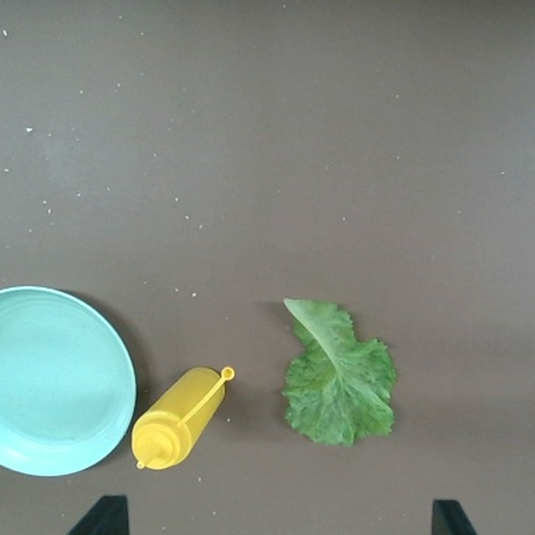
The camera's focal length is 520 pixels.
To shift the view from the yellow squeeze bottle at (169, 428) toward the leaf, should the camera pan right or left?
right
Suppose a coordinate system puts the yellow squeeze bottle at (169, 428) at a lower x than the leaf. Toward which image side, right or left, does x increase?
right
